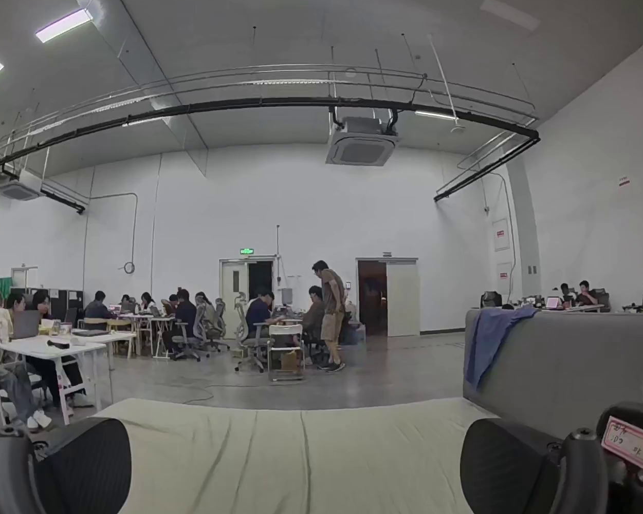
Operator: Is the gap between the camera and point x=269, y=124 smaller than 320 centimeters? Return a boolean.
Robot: false
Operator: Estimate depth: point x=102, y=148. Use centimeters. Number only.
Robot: 656.0
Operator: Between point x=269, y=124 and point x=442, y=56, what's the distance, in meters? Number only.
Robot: 4.410
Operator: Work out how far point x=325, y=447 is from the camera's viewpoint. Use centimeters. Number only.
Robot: 99.7
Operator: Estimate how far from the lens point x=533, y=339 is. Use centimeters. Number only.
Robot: 97.2
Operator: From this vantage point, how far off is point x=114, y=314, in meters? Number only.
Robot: 4.684
